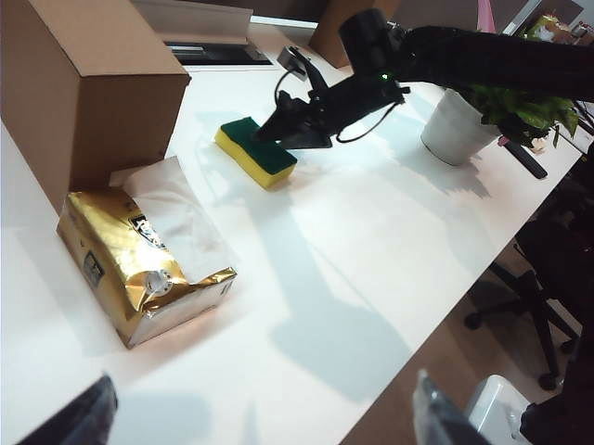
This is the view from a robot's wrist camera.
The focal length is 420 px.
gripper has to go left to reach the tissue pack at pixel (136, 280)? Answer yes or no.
Yes.
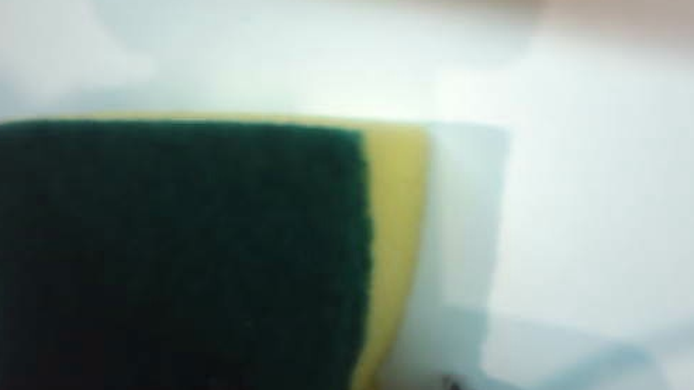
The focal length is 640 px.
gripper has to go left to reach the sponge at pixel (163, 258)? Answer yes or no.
Yes.
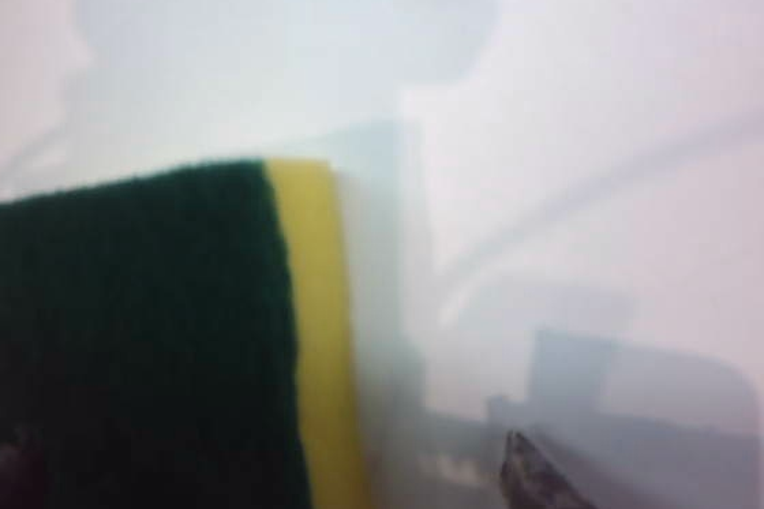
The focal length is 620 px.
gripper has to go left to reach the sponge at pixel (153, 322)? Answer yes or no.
Yes.
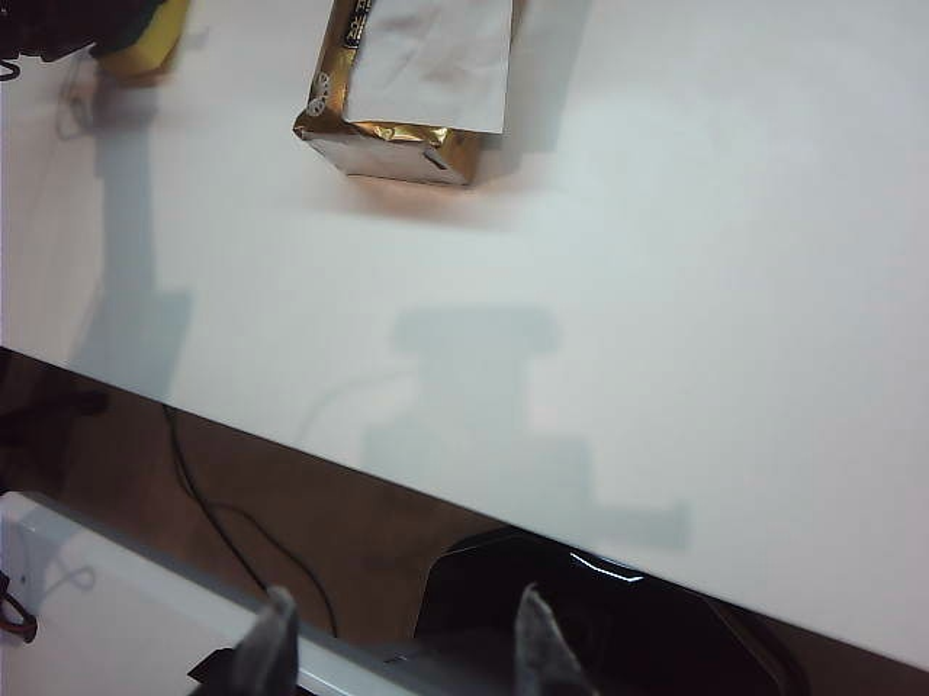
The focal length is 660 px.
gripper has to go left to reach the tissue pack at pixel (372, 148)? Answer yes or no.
Yes.
